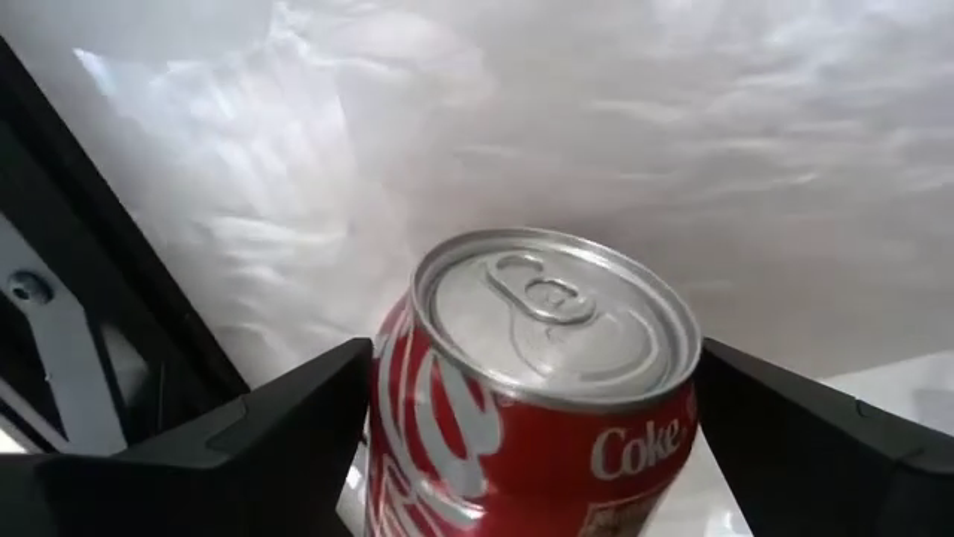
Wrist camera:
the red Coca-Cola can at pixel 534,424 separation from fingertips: 3.2 cm
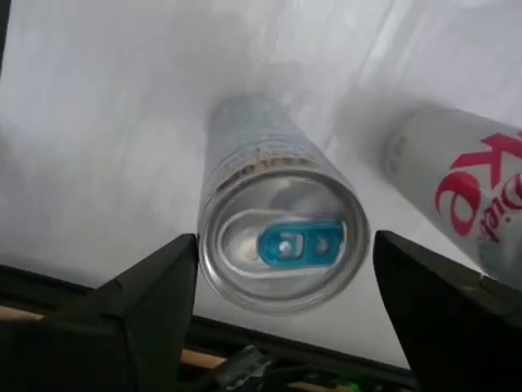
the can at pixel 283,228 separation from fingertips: 1.1 cm
